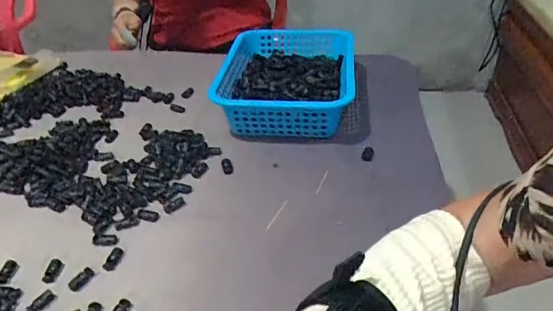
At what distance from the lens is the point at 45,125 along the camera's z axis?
0.798 metres

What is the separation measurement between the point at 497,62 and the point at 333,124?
4.429 feet

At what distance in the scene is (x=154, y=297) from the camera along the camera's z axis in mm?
467

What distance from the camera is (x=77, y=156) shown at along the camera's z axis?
68.1 cm

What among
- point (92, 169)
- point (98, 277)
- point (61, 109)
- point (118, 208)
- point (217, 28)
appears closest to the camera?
point (98, 277)

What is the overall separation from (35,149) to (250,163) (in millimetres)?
327

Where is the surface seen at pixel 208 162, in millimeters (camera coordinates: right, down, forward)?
(-100, 10, 657)

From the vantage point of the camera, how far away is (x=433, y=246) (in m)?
0.286

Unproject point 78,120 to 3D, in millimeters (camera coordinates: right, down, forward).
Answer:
(-337, -59, 763)

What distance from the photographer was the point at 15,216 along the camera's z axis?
0.589 metres

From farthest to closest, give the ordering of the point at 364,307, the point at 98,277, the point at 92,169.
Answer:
the point at 92,169, the point at 98,277, the point at 364,307

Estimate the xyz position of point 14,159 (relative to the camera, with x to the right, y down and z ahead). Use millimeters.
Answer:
(-393, 5, 676)

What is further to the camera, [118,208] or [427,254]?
[118,208]

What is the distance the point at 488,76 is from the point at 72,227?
1697mm

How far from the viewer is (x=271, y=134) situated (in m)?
0.701

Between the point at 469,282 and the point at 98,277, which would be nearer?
the point at 469,282

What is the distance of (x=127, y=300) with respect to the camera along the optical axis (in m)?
0.467

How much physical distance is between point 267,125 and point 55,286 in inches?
13.96

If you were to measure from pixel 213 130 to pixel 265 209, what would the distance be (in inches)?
7.10

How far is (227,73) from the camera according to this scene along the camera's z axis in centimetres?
76.9

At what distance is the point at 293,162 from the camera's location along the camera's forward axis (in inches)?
26.29

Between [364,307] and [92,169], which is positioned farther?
[92,169]

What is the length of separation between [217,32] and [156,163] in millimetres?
538
